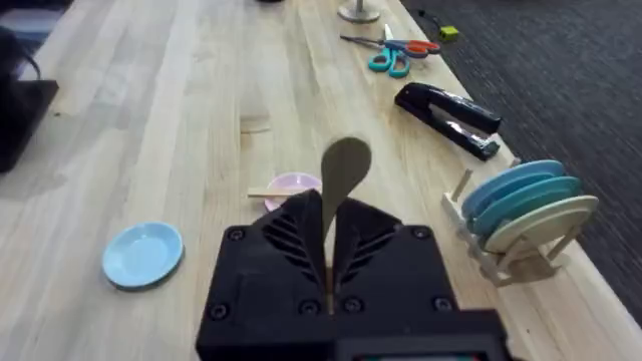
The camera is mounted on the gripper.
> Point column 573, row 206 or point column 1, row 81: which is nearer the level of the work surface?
point column 1, row 81
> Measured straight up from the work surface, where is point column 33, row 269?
0.000m
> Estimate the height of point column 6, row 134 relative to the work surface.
0.018m
